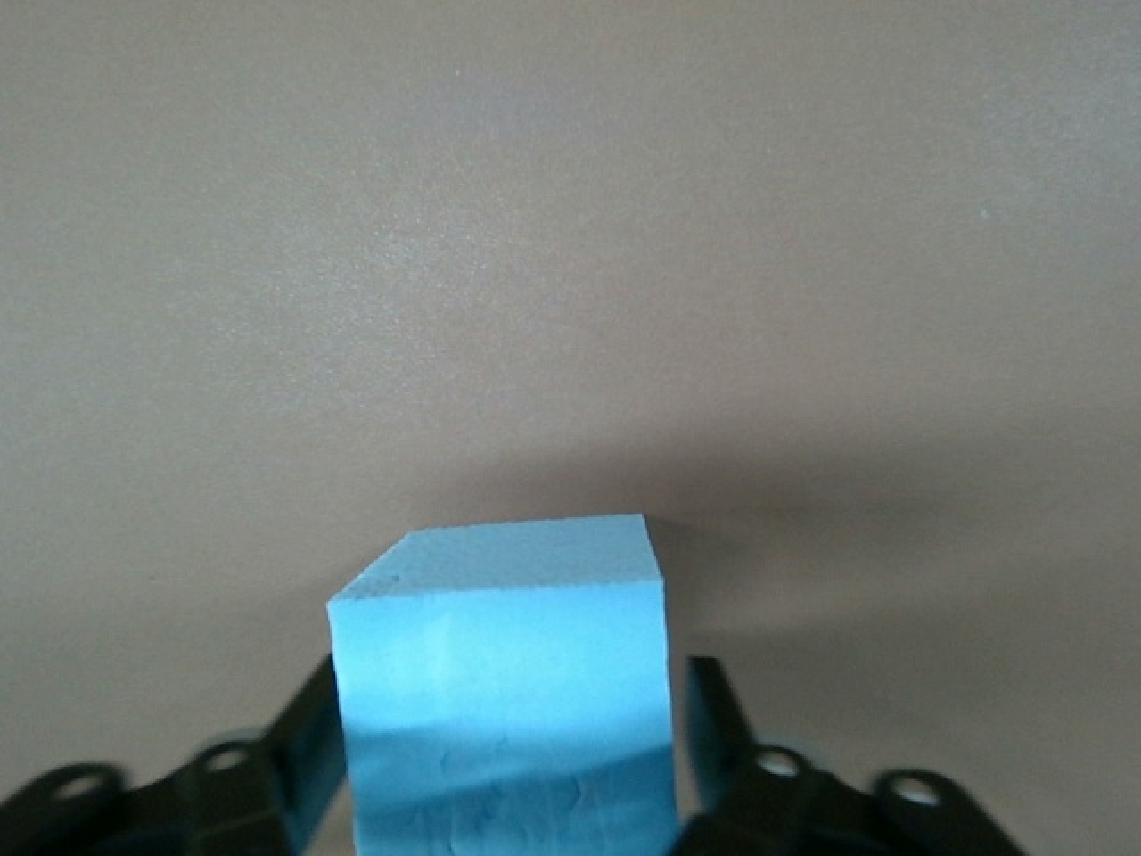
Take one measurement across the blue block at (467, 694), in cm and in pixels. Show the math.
Actual span ≈ 5.4 cm
Endpoints: (341, 702), (667, 683)
Apparent span = √((667 − 341)² + (702 − 683)²) = 327 px
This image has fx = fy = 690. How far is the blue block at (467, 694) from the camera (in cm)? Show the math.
Distance = focal length × actual span / apparent span = 690 × 5.4 / 327 = 11.4 cm
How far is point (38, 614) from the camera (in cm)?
18.1
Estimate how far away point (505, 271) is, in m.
0.174
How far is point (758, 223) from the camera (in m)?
0.172
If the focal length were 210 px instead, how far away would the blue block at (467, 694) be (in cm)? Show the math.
Distance = focal length × actual span / apparent span = 210 × 5.4 / 327 = 3.5 cm
